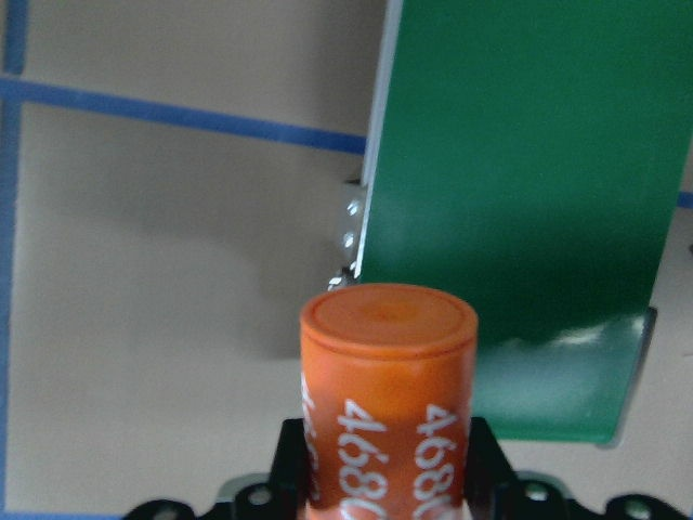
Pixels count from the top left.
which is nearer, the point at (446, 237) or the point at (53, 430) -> the point at (446, 237)
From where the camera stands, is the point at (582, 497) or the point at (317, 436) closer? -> the point at (317, 436)
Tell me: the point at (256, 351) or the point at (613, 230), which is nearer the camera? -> the point at (613, 230)
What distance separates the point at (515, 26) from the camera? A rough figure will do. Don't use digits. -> twenty-one centimetres
